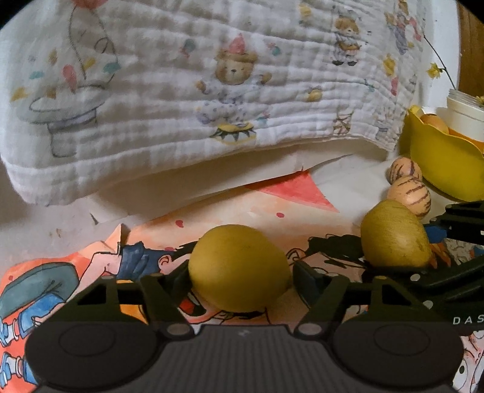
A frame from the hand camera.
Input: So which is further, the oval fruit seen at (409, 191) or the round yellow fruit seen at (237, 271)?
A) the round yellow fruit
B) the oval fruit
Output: B)
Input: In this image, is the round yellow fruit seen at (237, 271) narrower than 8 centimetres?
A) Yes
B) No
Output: A)
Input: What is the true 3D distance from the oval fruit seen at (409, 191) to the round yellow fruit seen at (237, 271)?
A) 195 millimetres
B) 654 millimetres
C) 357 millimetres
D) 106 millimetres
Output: A)
